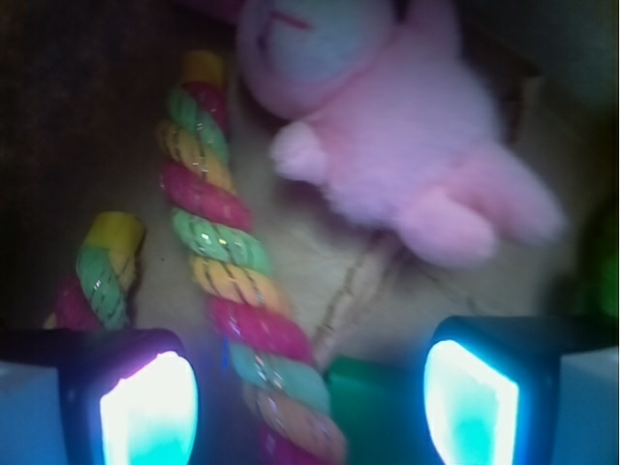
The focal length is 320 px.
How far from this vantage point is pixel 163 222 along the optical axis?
9.4 centimetres

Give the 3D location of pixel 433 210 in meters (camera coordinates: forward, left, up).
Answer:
(0.067, -0.029, 0.006)

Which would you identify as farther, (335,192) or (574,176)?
(574,176)

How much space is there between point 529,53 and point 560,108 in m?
0.020

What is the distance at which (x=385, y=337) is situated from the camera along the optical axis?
0.323ft

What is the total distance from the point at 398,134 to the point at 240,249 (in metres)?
0.042

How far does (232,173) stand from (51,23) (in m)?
0.059

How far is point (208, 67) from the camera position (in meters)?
0.084

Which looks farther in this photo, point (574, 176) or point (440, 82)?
point (574, 176)

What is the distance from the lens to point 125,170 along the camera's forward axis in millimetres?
93

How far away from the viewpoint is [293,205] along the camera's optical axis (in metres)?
0.096

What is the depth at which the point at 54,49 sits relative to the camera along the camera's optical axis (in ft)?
0.245

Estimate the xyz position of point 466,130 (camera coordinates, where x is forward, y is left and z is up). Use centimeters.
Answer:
(6.5, -3.6, 2.2)

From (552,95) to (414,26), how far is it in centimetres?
6.2

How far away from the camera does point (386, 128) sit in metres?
0.065

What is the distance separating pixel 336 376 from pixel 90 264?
0.233ft

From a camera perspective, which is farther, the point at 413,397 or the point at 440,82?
the point at 413,397

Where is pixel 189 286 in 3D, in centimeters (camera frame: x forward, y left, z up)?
(9.4, 3.1, -1.5)

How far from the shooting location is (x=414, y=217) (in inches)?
2.70

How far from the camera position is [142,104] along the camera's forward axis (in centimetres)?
9.2

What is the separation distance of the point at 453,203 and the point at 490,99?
2.7cm
